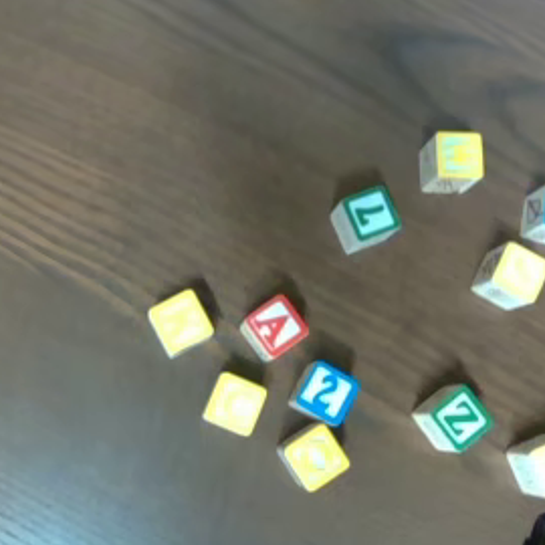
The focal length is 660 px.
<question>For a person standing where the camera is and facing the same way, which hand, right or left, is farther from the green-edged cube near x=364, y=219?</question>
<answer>Left</answer>
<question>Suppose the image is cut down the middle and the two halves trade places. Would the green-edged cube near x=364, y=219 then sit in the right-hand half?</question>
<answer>No</answer>
